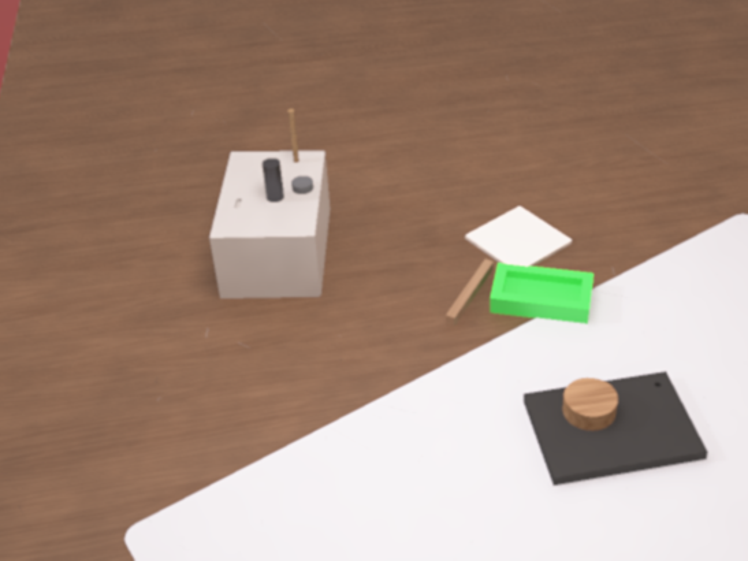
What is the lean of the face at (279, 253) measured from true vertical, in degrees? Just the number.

0

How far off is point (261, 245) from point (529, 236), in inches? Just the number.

10

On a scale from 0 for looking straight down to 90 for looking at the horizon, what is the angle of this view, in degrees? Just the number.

50

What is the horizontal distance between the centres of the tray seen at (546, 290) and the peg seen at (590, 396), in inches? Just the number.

6

